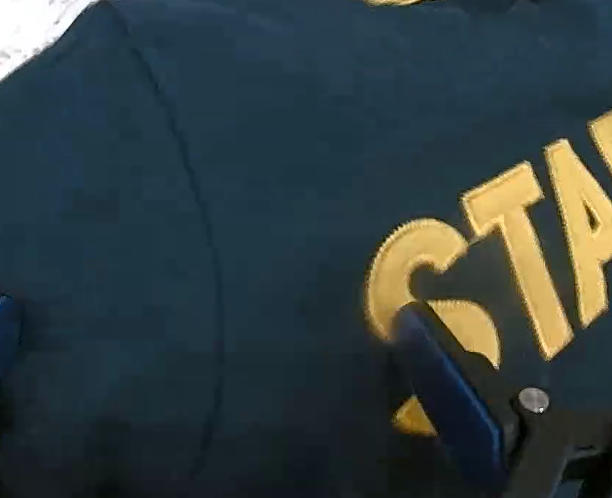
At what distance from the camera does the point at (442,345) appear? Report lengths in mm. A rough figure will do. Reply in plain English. Looks like 94 mm.
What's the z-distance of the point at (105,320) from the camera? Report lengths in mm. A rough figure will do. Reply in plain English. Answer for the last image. Close to 101 mm.
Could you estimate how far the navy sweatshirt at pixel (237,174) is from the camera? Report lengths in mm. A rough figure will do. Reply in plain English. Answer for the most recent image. 120 mm or so.
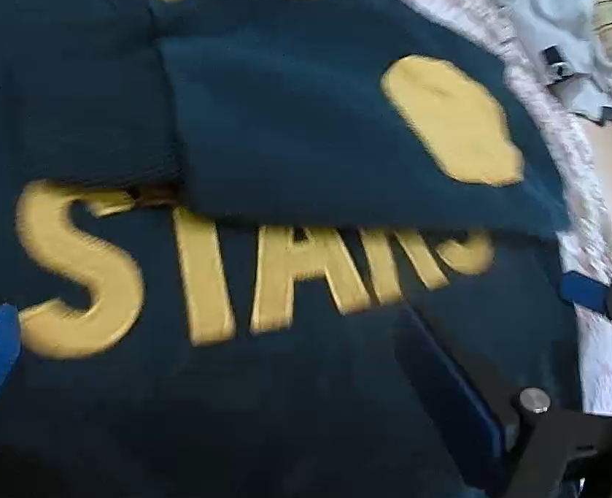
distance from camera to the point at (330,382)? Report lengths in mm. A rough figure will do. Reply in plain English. Maybe 157 mm.
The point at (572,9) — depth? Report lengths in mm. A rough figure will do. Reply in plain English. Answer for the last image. Its depth is about 554 mm.
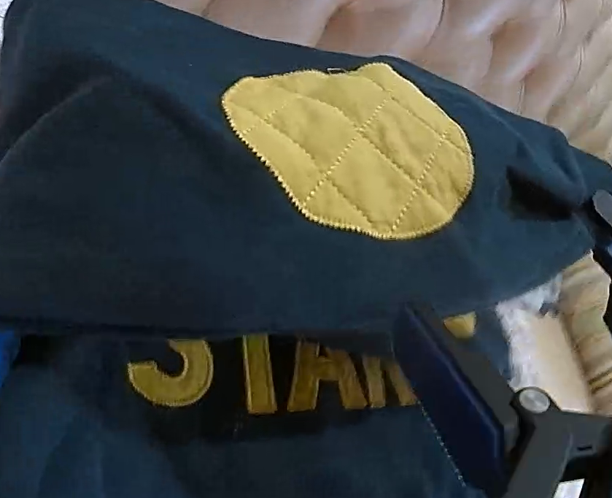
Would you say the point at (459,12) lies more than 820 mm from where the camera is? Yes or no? No.
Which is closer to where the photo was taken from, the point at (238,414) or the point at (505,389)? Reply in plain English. It's the point at (505,389).
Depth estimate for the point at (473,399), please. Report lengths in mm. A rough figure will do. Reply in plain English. About 83 mm.
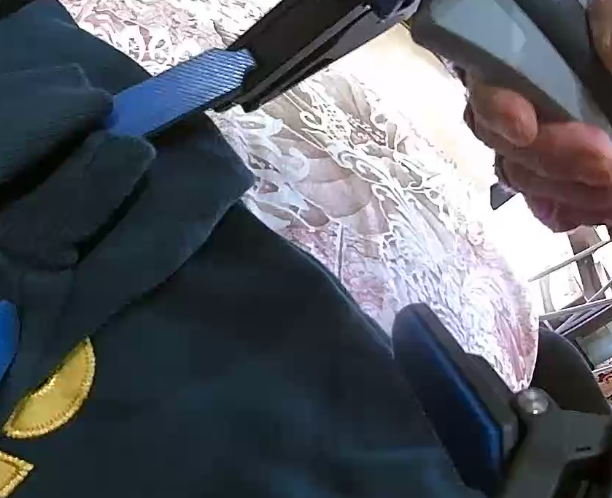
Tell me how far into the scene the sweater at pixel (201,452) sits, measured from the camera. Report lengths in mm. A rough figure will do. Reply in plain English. I'd estimate 120 mm.
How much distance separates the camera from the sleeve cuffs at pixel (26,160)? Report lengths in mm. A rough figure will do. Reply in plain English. Depth: 110 mm.
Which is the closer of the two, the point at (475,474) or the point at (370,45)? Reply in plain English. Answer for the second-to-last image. The point at (475,474), I think.
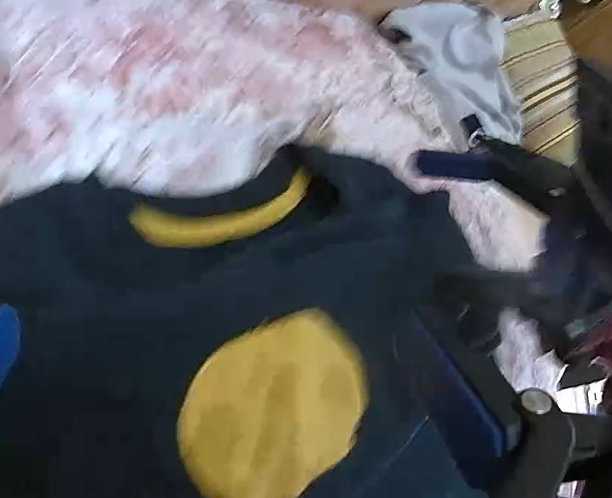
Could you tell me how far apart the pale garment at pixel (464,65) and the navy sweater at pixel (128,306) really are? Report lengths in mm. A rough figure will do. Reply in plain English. Looks like 648 mm.
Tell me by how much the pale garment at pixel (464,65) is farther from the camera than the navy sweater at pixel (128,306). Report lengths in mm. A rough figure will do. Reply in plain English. 482 mm, approximately.
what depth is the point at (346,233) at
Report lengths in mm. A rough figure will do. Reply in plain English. About 230 mm.
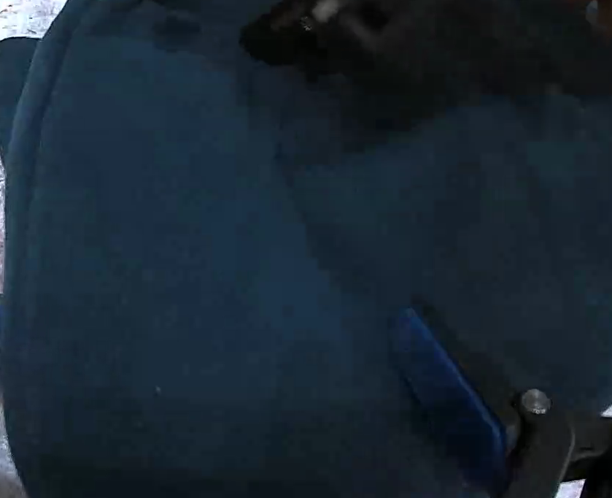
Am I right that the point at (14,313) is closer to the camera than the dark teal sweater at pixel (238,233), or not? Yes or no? Yes.
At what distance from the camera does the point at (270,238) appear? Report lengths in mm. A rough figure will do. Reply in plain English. Roughly 133 mm from the viewpoint.
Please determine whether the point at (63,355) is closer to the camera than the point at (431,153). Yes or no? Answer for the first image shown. Yes.
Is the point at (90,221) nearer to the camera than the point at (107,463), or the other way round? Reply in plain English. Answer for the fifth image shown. The nearer one is the point at (107,463).
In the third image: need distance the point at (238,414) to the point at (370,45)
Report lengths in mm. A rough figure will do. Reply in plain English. Looks like 438 mm.
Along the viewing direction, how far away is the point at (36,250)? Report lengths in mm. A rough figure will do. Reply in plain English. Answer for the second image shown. I'd say 118 mm.
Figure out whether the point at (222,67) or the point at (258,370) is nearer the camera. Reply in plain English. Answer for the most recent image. It's the point at (258,370).
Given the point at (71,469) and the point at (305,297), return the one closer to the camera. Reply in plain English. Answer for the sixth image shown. The point at (71,469) is in front.
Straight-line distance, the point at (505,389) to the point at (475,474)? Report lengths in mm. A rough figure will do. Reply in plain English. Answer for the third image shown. It comes to 18 mm.
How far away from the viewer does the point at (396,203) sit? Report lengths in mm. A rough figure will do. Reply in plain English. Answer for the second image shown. Roughly 176 mm from the viewpoint.
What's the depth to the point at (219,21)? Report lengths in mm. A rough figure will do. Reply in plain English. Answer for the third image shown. Depth: 402 mm.
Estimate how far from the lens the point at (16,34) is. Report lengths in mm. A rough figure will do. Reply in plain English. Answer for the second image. That's 124 mm.
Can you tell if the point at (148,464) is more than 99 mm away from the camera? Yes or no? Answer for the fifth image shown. Yes.
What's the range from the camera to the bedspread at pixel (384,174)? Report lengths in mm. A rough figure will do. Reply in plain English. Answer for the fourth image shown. About 291 mm from the camera.
